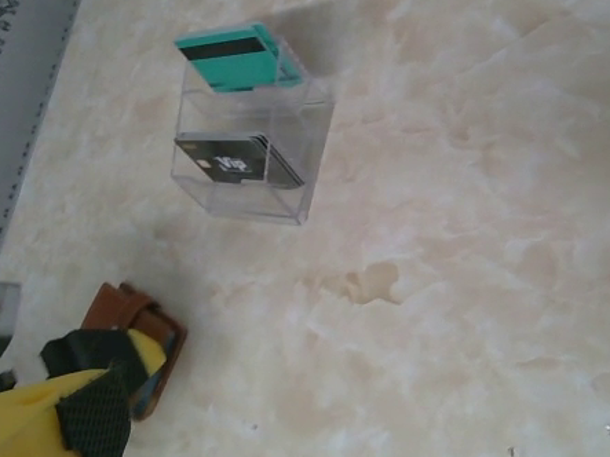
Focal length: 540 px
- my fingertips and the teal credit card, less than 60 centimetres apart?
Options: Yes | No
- Yes
